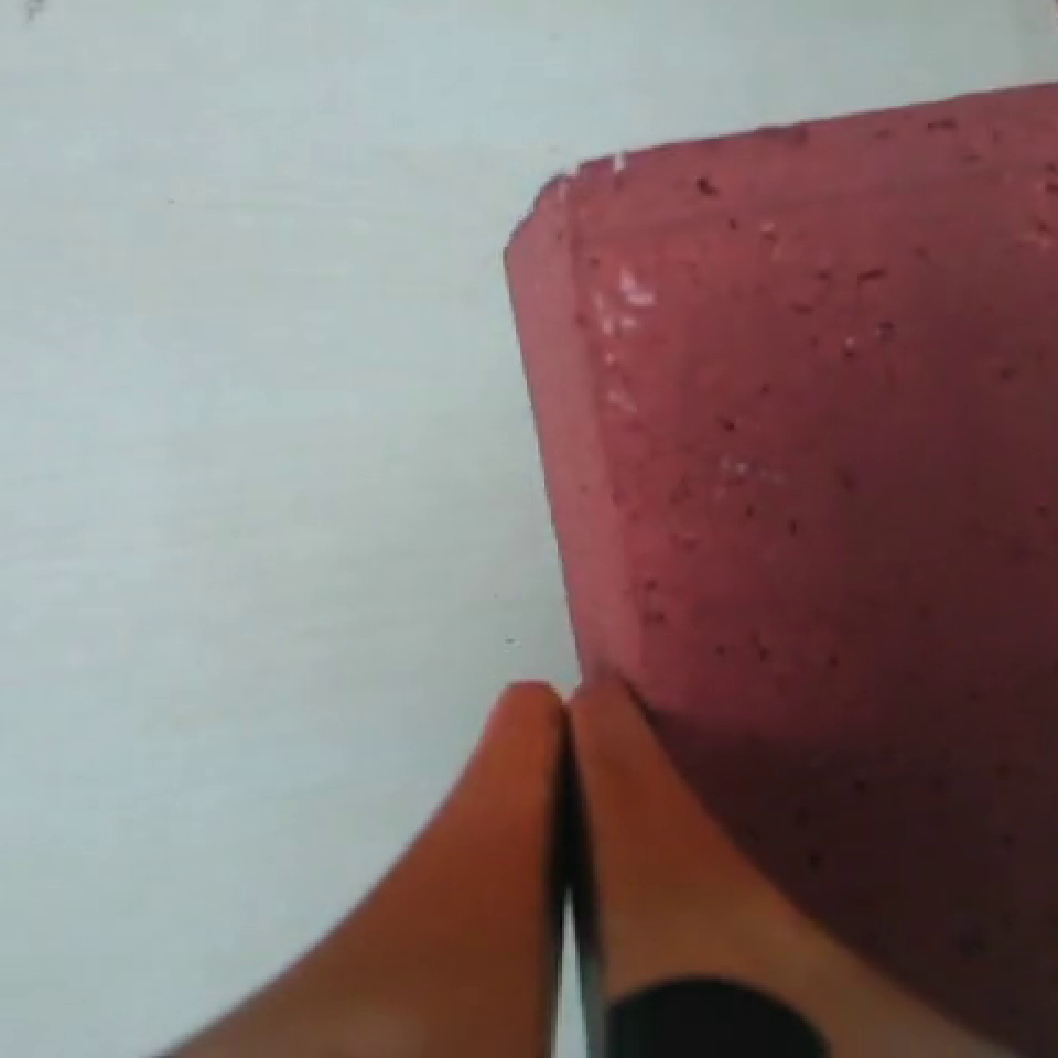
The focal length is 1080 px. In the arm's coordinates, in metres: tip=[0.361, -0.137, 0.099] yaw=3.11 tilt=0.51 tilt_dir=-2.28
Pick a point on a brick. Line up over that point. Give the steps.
Brick: pixel (898, 386)
Spot straight below the gripper: (386, 653)
Error right in the image ≈ 0.029 m
Error up in the image ≈ 0.041 m
Image right, in the arm's axes = (cos(yaw), sin(yaw)) = (cos(3.11), sin(3.11)) = (-1.000, 0.032)
Image up, in the arm's axes = (-sin(yaw), cos(yaw)) = (-0.032, -1.000)
Move = error right · image right + error up · image up = 0.029 · (-1.000, 0.032) + 0.041 · (-0.032, -1.000) = (-0.030, -0.040) m
New position = tip + move = (0.361, -0.137) + (-0.030, -0.040) = (0.331, -0.177) m
Distance to move = √((-0.030)² + (-0.040)²) = 0.050 m
Lined up already (within 0.02 m)? 0.050 ≥ 0.02, so no
